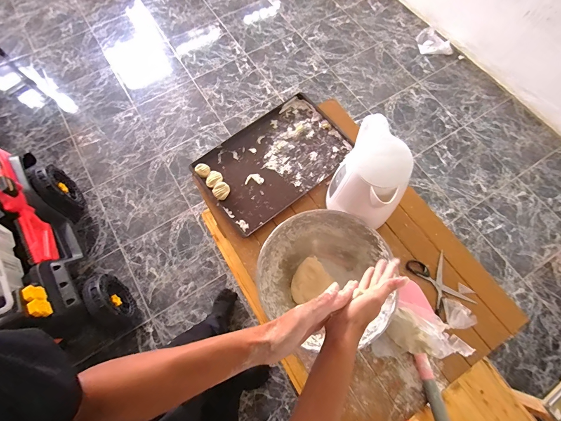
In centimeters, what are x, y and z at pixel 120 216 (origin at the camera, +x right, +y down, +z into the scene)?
(-84.7, 3.2, 151.7)

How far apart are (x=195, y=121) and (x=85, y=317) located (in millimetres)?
1145

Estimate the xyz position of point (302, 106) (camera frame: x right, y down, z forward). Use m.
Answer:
(0.061, -0.287, 0.787)

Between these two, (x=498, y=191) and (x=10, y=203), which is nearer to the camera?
(x=10, y=203)

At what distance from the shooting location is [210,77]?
70.76 inches

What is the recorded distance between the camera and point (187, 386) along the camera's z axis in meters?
0.358

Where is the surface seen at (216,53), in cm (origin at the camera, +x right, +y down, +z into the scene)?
(-42.0, -102.7, 187.2)

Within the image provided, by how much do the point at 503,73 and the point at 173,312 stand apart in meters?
2.257

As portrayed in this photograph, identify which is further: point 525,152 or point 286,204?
point 525,152

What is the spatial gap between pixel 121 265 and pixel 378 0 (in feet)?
7.577

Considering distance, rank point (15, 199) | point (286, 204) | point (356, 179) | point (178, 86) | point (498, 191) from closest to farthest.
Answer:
point (356, 179) < point (286, 204) < point (15, 199) < point (498, 191) < point (178, 86)

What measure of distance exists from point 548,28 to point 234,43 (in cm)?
175.3

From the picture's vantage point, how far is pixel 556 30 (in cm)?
146.9

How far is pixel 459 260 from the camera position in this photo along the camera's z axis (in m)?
0.641

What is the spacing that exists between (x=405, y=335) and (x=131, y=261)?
130.8cm

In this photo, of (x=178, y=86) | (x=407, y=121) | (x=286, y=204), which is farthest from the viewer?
(x=178, y=86)

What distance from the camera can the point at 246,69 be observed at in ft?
5.979

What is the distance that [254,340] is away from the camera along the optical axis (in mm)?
358

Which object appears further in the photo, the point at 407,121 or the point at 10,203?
the point at 407,121

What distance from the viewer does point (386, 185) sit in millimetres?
495

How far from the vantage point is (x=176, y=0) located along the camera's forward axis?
2.046 metres

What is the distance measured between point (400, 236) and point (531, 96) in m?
1.671

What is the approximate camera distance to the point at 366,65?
1.803 metres
